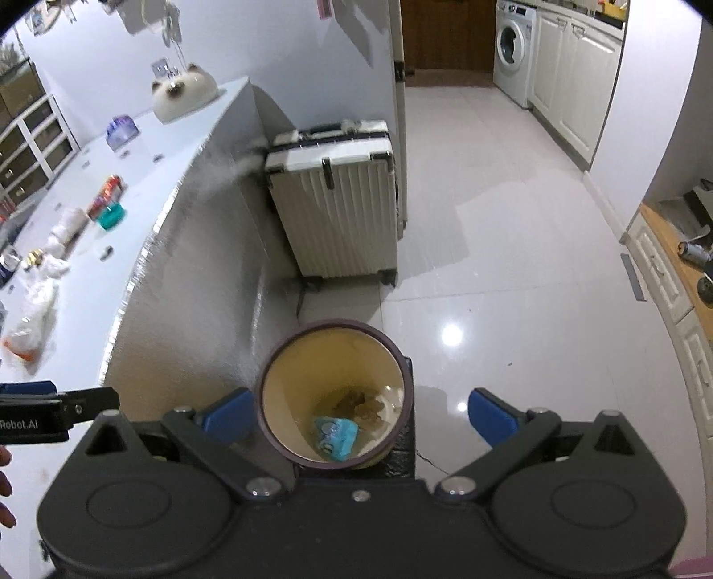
Question: Do you think the surface at (x=180, y=219) or the round bin at (x=276, y=370) is closer to the camera?
Answer: The surface at (x=180, y=219).

Question: Find the distance between the washing machine at (x=513, y=49) and the round bin at (x=276, y=370). A rough figure will do.
Answer: 265 centimeters.

Question: Give the depth of the cream ribbed suitcase at (x=339, y=209) relative to the camera. A rough figure will do.
Answer: 91 centimeters.

Question: From the camera, how far is the red packet at (x=105, y=196)? A rough figure will do.
Answer: 43 centimeters.

Question: Which sits in front relative to the camera, the blue wrapper at (x=335, y=433) or the surface at (x=587, y=198)?
Answer: The blue wrapper at (x=335, y=433).

Question: which is deeper the teal dish at (x=110, y=217) or the washing machine at (x=513, y=49)
Answer: The washing machine.

